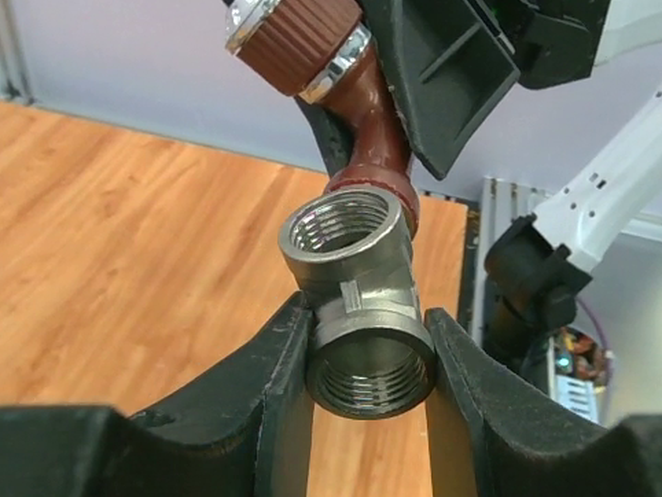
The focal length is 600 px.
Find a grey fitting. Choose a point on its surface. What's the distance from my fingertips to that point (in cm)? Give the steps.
Where the fingertips would meet: at (373, 313), depth ≈ 14.9 cm
Grey fitting: at (371, 301), depth ≈ 12.3 cm
Ahead = object depth - fingertip depth = 12.3 - 14.9 = -2.6 cm
Right of the fingertips ≈ 0.0 cm
Down from the fingertips ≈ -0.6 cm
Total distance = sqrt(ahead^2 + right^2 + down^2) = sqrt((-2.6)^2 + 0.0^2 + (-0.6)^2) = 2.7 cm
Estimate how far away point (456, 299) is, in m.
0.674
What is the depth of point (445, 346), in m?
0.112
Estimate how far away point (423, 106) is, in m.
0.181
